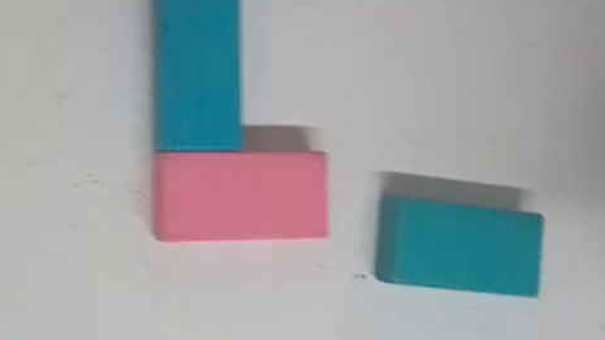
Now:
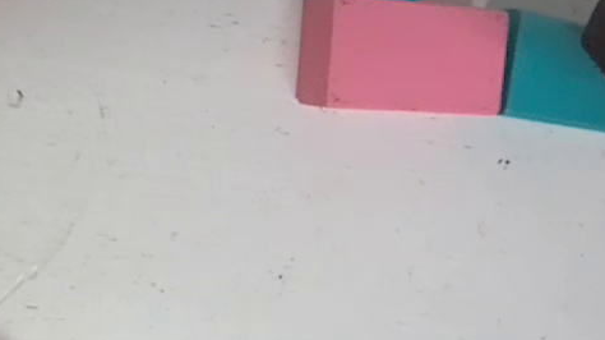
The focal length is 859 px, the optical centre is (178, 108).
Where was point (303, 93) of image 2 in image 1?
[156, 232]
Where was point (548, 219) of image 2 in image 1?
[411, 324]
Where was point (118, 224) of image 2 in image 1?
out of view
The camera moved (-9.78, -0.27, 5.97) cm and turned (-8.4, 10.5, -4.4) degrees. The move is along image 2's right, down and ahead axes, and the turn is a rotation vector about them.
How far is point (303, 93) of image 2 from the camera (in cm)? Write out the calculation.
Same point in image 1: (156, 232)
Lens distortion: small, but non-square pixels can throw off triangulation
Estimated depth ≈ 23.2 cm
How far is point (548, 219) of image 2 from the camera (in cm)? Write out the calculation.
Same point in image 1: (411, 324)
Lens distortion: small, but non-square pixels can throw off triangulation
Estimated depth ≈ 27.8 cm
